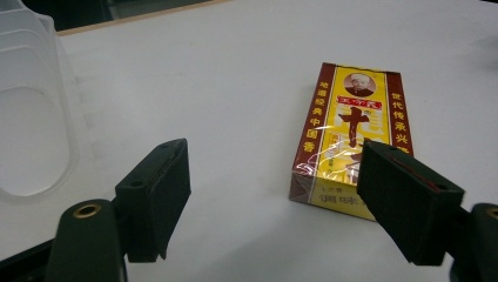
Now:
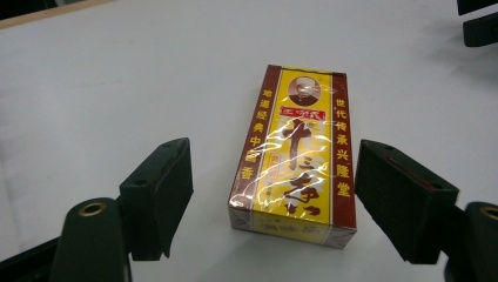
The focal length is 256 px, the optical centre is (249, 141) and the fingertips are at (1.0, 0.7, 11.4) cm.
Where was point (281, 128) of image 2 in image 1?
[339, 113]
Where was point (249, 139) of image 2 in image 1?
[309, 119]
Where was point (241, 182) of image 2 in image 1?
[304, 154]
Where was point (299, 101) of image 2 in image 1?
[355, 93]
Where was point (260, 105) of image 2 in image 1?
[317, 93]
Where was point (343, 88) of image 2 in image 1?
[398, 84]
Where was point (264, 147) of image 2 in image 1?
[324, 127]
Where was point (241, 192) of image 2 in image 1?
[304, 161]
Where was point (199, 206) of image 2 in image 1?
[256, 178]
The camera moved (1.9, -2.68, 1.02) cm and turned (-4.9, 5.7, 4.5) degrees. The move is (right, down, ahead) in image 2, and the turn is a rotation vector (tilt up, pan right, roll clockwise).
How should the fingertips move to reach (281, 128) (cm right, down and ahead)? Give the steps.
Match in image 1: (339, 113)
Lens distortion: small
With the camera's turn undone = (339, 113) rotated by (4.9, -5.7, -4.5) degrees = (309, 86)
Disparity in y = 86 − 128 = -42 px
Pixels from centre = 86 − 141 = -55 px
Depth = (focal length × move down − pixels from centre × move ahead) ÷ disparity = (256 × (-2.68) − (-55) × 1.02) ÷ (-42) = (-686.08 − (-56.1)) ÷ (-42) = -629.98 ÷ (-42) = 15.0 cm
Right of the camera = (x − centre x) × depth ÷ focal length = (281 − 249) × 15.0 ÷ 256 = 1.9 cm
Down from the camera = (y − centre y) × depth ÷ focal length = (128 − 141) × 15.0 ÷ 256 = -0.8 cm
Offset = (right, down, depth) − fingertips = (1.9, -0.8, 15.0) − (1.0, 0.7, 11.4) = (0.9, -1.5, 3.6) cm
Between the fingers? no
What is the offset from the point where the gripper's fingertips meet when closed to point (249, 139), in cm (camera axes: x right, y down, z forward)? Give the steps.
Match in image 1: (309, 119)
Lens distortion: small
With the camera's turn undone = (309, 119) rotated by (4.9, -5.7, -4.5) degrees = (280, 94)
Disparity in y = 94 − 139 = -45 px
Pixels from centre = 94 − 141 = -47 px
Depth = (focal length × move down − pixels from centre × move ahead) ÷ disparity = (256 × (-2.68) − (-47) × 1.02) ÷ (-45) = (-686.08 − (-47.94)) ÷ (-45) = -638.14 ÷ (-45) = 14.2 cm
Right of the camera = (x − centre x) × depth ÷ focal length = (249 − 249) × 14.2 ÷ 256 = 0.0 cm
Down from the camera = (y − centre y) × depth ÷ focal length = (139 − 141) × 14.2 ÷ 256 = -0.1 cm
Offset = (right, down, depth) − fingertips = (0.0, -0.1, 14.2) − (1.0, 0.7, 11.4) = (-1.0, -0.8, 2.8) cm
Between the fingers? no
